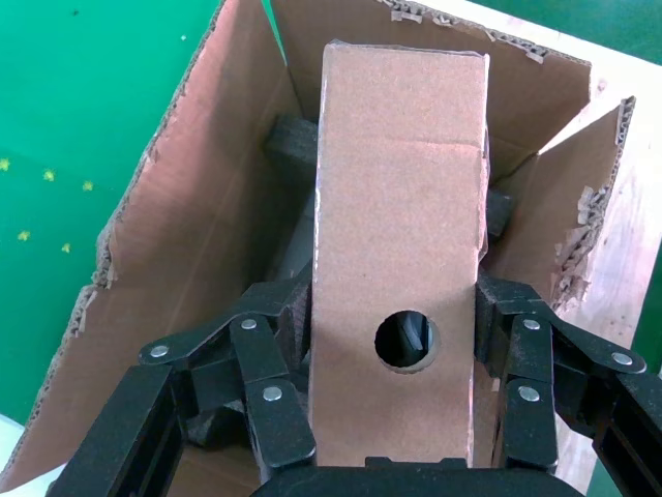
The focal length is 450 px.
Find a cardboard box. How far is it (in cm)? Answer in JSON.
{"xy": [400, 207], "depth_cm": 13.6}
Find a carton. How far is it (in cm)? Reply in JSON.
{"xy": [200, 207], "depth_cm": 38.7}
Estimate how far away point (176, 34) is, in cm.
51.4
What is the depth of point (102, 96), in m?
0.51
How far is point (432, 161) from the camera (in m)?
0.14
